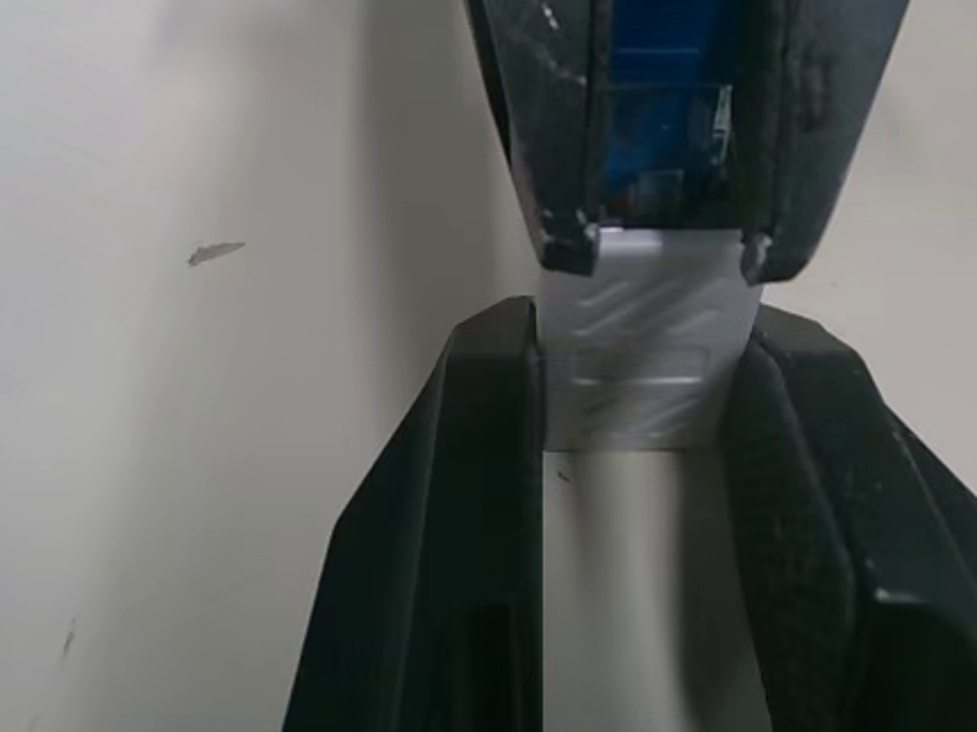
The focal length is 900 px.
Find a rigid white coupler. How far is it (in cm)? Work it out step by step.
Position in the image: (632, 342)
Edge pixels: (539, 339), (746, 339)
Span in pixels = 746 - 539 = 207 px
Physical span ≈ 1.9 cm
Distance from the camera = focal length × physical span / span in pixels = 900 × 1.9 / 207 = 8.3 cm
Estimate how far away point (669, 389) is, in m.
0.09
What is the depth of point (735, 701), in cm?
8.2
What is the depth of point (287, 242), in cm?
11.9
